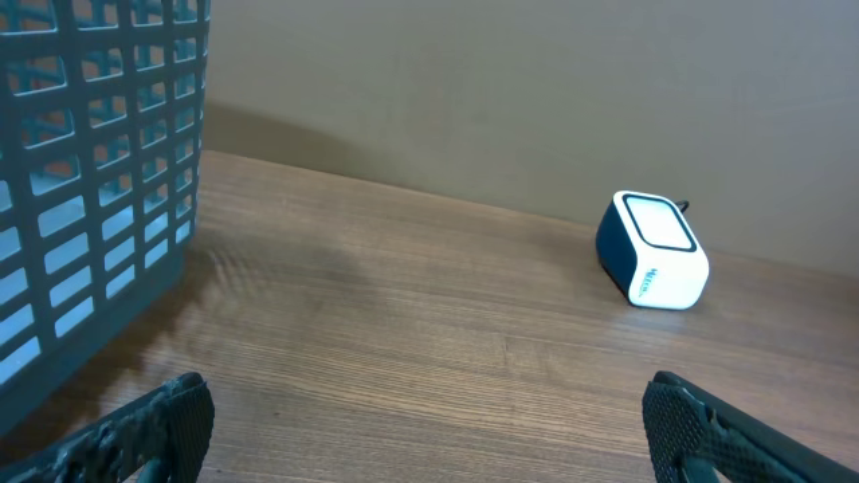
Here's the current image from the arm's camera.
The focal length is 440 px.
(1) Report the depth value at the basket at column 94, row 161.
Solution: 8.8 inches
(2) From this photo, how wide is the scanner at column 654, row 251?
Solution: 4.1 inches
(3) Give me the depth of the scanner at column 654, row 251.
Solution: 18.0 inches
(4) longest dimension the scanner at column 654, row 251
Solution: 5.8 inches
